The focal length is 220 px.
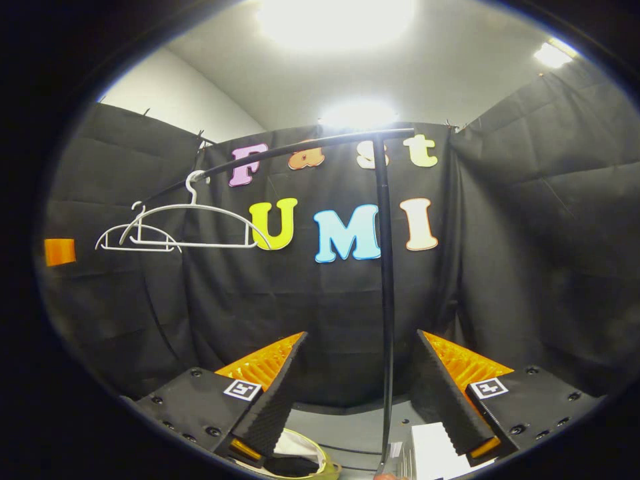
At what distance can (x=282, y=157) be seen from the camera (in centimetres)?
125.6

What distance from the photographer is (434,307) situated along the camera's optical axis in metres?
0.926

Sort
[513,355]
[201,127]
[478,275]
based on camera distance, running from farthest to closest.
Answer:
[201,127], [478,275], [513,355]

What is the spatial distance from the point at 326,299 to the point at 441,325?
627mm

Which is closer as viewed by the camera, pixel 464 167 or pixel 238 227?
pixel 464 167

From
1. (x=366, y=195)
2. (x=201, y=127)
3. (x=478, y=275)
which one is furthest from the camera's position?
(x=201, y=127)

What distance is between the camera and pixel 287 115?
8.109 feet

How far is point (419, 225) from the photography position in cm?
96.2

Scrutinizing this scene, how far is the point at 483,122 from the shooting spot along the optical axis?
0.638m

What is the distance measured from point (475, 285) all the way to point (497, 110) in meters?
0.925

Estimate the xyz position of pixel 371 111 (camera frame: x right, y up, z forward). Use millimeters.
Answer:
(579, 1938, 2304)

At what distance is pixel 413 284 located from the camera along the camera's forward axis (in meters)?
0.947

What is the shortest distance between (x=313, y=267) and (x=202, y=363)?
42.51 inches

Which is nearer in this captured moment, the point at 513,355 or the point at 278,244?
the point at 513,355

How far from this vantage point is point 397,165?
1032 mm

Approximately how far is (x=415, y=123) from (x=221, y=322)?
5.824 feet

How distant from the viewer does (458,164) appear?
90.8cm

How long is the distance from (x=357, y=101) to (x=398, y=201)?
6.699ft

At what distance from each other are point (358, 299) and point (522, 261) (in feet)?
2.520

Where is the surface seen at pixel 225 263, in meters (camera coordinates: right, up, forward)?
(-0.559, -0.144, 1.156)

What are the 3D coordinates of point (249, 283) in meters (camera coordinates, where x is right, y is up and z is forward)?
(-0.404, -0.266, 1.143)

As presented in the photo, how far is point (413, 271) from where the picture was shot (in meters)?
0.954
